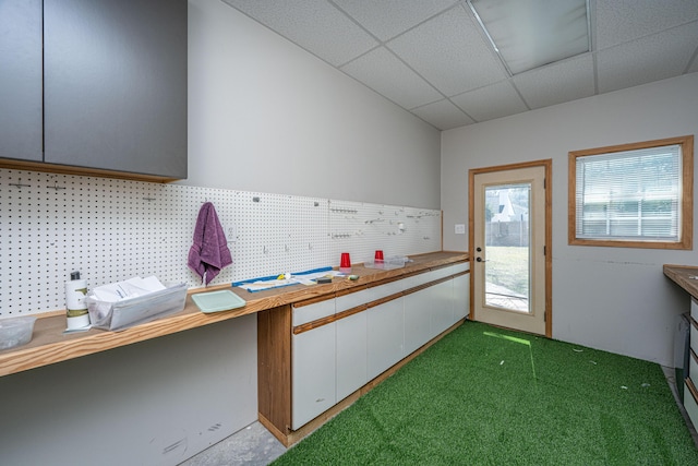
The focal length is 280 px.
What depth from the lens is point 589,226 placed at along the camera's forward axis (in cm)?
313

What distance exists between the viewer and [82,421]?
50.9 inches

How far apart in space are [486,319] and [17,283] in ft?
14.1

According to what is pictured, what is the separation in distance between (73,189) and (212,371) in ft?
4.02

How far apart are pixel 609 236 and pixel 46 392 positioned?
4580 mm

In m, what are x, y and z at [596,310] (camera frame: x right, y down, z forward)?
(2.73, 0.85, 3.06)

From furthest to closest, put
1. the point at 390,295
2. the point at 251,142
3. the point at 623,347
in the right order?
1. the point at 623,347
2. the point at 390,295
3. the point at 251,142

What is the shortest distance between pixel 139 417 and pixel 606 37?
13.0ft

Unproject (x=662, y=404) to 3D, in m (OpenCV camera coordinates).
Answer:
(2.35, 1.28, 2.07)

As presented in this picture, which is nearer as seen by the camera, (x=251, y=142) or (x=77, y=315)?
(x=77, y=315)

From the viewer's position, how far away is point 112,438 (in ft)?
4.49

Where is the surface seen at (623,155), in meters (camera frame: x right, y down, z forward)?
(2.90, -0.82, 2.93)

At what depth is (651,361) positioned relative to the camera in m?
2.75

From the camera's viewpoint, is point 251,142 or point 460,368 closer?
point 251,142

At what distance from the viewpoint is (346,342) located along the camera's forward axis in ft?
6.45

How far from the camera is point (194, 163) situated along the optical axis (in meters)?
1.65

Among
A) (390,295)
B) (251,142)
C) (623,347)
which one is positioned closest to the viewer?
(251,142)

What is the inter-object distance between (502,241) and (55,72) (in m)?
4.15

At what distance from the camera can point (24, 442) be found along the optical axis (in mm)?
1172

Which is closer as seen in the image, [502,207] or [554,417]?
[554,417]

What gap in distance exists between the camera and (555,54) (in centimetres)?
233

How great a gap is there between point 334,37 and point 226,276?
1.93 metres

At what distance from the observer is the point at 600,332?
3.03 m
